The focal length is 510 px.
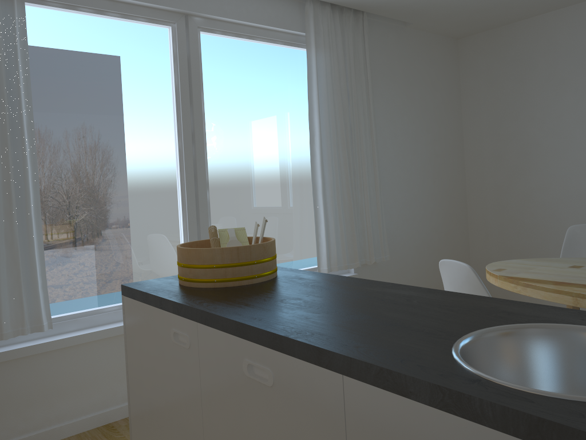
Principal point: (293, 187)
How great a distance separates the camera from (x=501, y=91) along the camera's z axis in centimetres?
489

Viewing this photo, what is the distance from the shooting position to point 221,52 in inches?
140

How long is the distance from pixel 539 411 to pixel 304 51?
3.61 m

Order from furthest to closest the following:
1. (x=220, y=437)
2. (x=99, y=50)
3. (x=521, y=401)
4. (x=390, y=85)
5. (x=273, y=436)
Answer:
(x=390, y=85), (x=99, y=50), (x=220, y=437), (x=273, y=436), (x=521, y=401)

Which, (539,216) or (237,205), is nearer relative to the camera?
(237,205)

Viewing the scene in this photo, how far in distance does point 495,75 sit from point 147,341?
4.34 meters

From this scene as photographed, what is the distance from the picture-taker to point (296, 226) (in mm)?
3919

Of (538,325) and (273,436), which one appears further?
(273,436)

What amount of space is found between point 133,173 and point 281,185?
1.15 meters

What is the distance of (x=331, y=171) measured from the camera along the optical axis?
3.91m

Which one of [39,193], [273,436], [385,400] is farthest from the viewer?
[39,193]

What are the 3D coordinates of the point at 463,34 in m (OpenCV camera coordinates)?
(1.69, -1.53, 5.04)

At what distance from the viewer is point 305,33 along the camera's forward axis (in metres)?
3.90

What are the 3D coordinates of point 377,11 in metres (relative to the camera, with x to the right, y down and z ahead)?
(0.71, -1.47, 4.23)

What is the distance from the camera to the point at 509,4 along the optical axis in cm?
424

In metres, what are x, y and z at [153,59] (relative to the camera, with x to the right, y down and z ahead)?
(-0.89, -0.82, 3.23)

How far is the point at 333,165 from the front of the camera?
3939mm

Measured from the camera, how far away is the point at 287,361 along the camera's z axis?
1.14 metres

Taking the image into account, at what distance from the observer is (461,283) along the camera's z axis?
2326 mm

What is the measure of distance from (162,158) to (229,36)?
1.03 m

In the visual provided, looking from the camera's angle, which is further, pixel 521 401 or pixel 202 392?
pixel 202 392

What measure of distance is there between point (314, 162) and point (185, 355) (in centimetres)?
251

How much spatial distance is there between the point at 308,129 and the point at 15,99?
2107 mm
